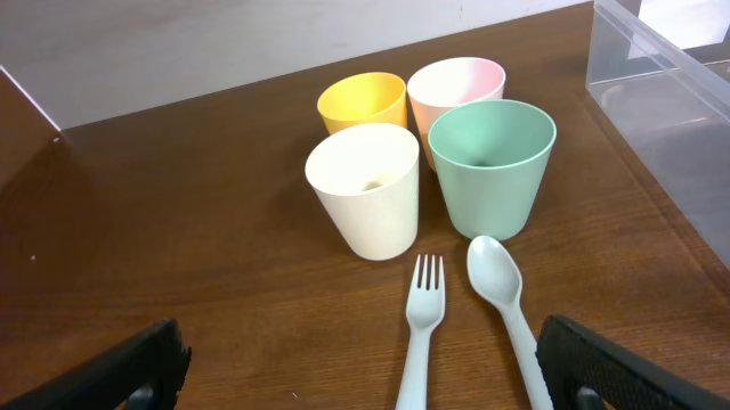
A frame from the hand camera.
Horizontally in the photo, is the path from the fork @ (427, 295) to the container @ (657, 85) to the right or to the left? right
Going by the photo, to move the container @ (657, 85) to where the yellow bowl @ (363, 100) is, would you go right or left? left
So if the arm pushes the gripper 40 cm forward, do the fingertips end up past the yellow bowl @ (363, 100) or not? yes
To place the yellow bowl @ (363, 100) at the fork @ (427, 295), would a person move it down or up in the picture? down
